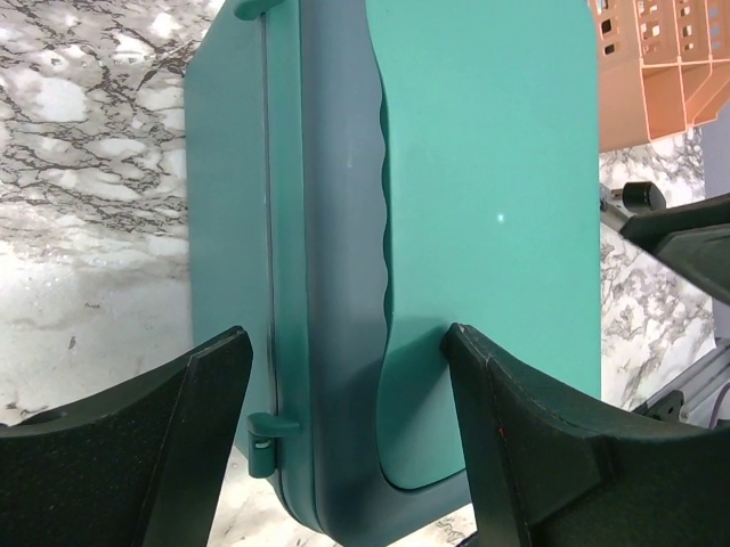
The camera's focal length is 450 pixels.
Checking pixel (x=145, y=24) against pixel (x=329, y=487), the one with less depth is pixel (x=329, y=487).
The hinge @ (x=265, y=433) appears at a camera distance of 13 cm.
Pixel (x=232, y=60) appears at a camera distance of 16 cm.
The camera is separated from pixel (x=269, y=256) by 14 cm.
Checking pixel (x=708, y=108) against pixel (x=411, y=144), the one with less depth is pixel (x=411, y=144).
